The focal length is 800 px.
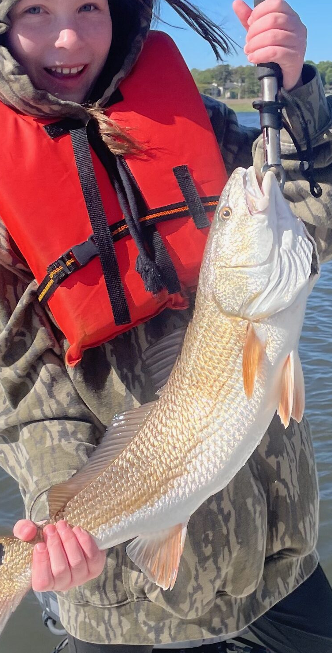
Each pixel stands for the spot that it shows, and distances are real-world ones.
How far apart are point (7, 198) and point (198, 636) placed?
157cm

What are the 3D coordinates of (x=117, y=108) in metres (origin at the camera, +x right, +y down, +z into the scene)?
(-0.17, -0.77, 2.81)

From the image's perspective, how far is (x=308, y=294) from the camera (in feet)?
7.25

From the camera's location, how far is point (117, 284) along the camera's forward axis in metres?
2.61

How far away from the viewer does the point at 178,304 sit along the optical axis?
2710mm

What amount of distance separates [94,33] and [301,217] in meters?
0.90

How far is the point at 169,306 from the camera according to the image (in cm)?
270

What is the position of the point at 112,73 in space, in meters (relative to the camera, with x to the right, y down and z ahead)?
(-0.19, -0.92, 2.88)

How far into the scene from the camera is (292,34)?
2.27 m

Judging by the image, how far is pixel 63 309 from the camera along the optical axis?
2562 mm

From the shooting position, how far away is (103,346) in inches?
106

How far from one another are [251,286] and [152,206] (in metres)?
0.58

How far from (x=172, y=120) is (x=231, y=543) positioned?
1439 mm

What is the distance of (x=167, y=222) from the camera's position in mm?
2704

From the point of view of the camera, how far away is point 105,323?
257cm

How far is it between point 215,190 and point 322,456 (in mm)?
6347

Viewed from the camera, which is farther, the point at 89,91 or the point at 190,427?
the point at 89,91

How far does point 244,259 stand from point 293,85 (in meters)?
0.60

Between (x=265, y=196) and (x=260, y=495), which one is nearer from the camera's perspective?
(x=265, y=196)

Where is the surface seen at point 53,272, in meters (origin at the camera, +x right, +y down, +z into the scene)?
(-0.37, -0.18, 2.60)

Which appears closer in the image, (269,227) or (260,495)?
(269,227)
